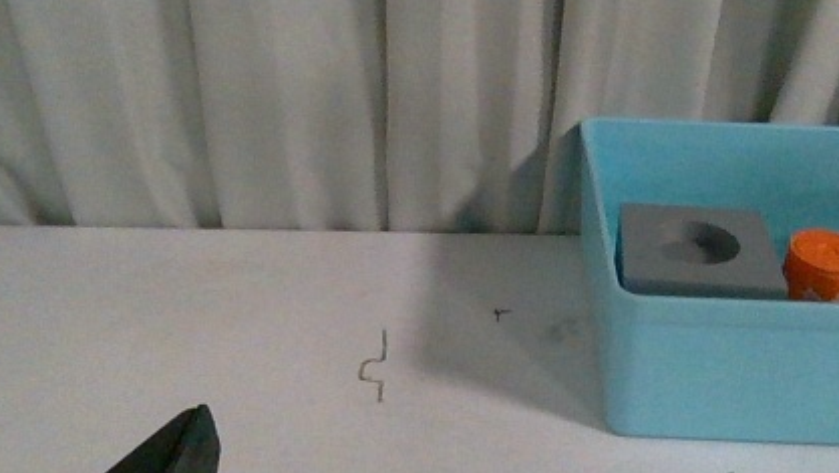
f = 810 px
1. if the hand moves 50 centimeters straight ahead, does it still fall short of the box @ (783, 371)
no
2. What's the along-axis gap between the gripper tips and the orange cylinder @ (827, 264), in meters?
0.329 meters
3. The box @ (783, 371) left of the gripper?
no
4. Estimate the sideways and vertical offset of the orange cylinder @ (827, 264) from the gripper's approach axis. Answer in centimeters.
21.4 centimeters right; 17.8 centimeters down
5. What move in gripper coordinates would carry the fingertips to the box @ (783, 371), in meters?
0.167 meters right; 0.202 meters down; 0.259 meters forward
